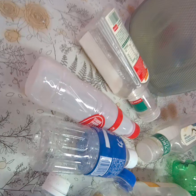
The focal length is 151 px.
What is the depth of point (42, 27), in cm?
24.6
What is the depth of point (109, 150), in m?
0.194
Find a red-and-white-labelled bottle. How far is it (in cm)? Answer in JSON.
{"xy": [122, 51], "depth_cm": 23.2}
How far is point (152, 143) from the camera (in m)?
0.280
